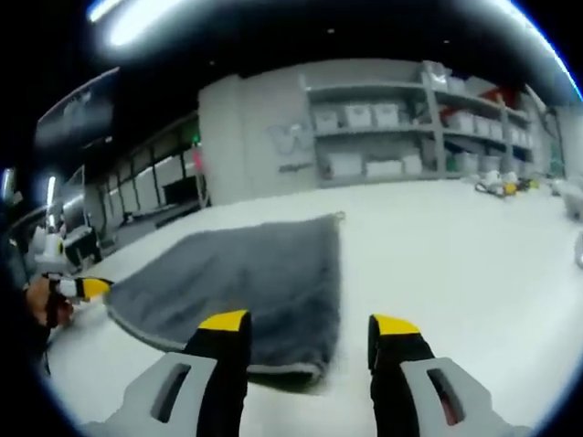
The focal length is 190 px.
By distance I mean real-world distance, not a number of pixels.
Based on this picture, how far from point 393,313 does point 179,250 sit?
41.8 centimetres

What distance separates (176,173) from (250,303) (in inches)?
169.81

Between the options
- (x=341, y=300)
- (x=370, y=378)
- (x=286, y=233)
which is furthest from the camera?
(x=286, y=233)

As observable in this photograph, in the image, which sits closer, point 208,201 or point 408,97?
point 408,97

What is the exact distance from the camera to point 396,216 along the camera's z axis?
0.389 meters

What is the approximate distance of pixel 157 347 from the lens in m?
0.123

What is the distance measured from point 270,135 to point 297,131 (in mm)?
392

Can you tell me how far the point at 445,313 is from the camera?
0.111 metres

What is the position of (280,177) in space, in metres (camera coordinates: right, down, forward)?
(-0.156, -0.597, 2.801)

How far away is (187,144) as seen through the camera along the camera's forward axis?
11.003ft

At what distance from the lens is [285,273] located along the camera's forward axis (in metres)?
0.241

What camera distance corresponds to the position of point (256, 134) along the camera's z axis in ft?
8.756

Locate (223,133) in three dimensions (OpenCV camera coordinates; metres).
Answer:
(-1.043, -1.300, 2.612)

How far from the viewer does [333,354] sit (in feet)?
0.366

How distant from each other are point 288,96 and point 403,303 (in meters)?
2.987

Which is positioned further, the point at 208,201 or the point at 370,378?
the point at 208,201

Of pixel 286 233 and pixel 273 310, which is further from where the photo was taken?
pixel 286 233

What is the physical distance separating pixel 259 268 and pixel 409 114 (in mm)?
3030

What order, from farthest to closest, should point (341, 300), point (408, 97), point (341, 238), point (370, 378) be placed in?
point (408, 97) > point (341, 238) > point (341, 300) > point (370, 378)

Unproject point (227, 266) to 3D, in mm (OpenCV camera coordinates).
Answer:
(-101, 75, 289)

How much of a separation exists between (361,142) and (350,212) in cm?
236.9

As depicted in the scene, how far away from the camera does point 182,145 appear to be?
133.12 inches

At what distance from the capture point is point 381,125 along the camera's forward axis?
1795mm
